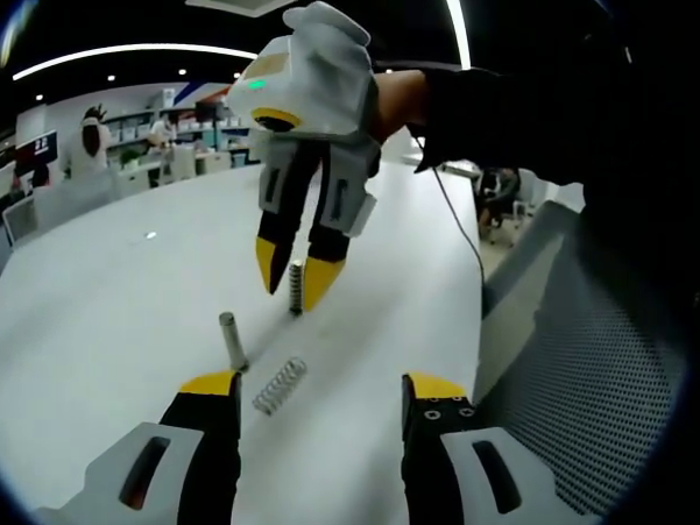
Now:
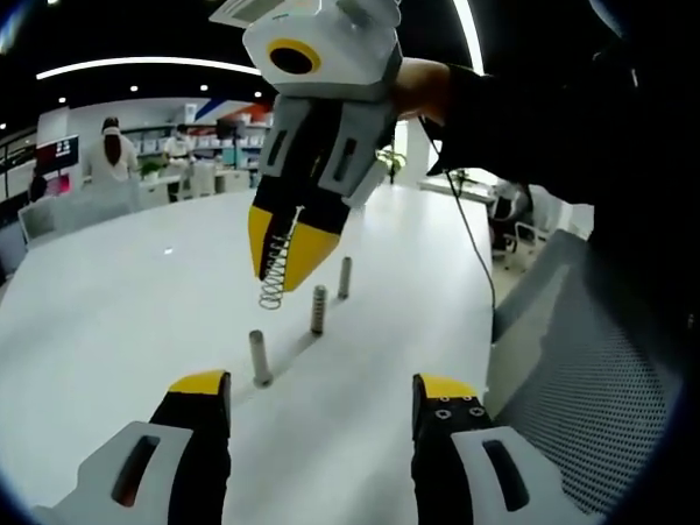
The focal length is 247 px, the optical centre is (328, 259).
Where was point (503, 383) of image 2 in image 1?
[496, 357]
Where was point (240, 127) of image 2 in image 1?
[219, 109]
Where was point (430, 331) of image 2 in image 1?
[417, 307]
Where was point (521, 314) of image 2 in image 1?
[511, 289]
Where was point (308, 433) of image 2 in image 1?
[292, 421]
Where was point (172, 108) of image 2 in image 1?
[150, 94]
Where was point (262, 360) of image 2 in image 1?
[237, 345]
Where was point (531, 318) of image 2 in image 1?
[522, 293]
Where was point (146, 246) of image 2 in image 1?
[125, 234]
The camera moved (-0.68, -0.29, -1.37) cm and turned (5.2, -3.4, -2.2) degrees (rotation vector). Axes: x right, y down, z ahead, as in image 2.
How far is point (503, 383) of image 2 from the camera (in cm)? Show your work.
Same point in image 1: (496, 357)
Lens distortion: too large to triangulate
Depth by eye ≈ 21.0 cm
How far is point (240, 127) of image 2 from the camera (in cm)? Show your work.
Same point in image 1: (219, 109)
Lens distortion: too large to triangulate
Depth by eye ≈ 311.6 cm
